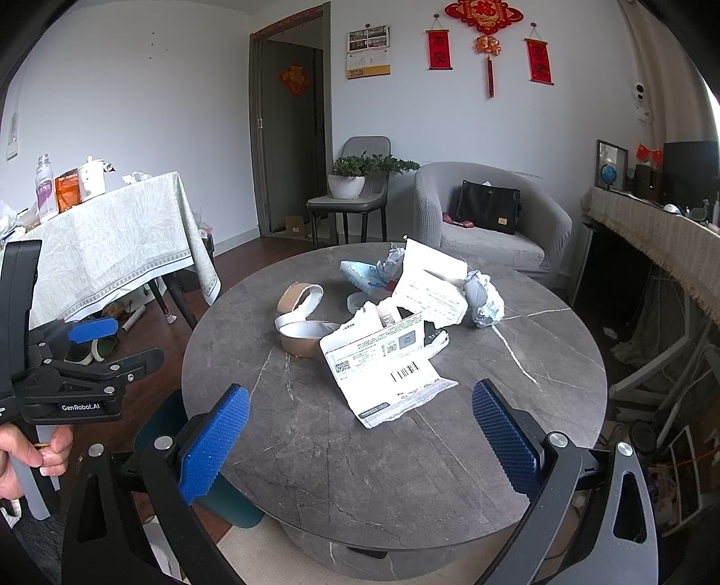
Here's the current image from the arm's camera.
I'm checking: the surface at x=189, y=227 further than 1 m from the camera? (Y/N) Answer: N
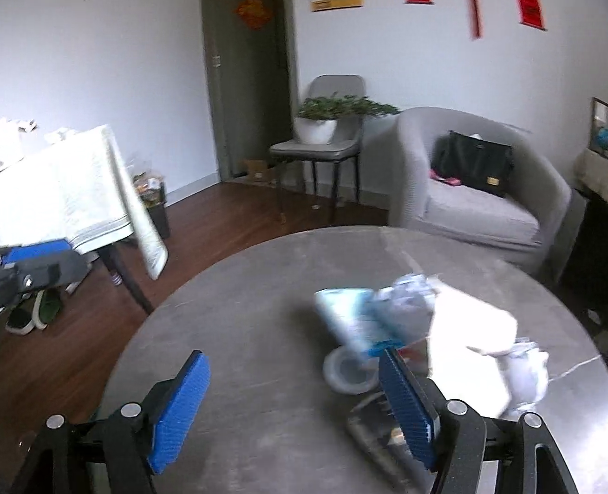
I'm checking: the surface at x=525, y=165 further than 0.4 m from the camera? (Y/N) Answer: Y
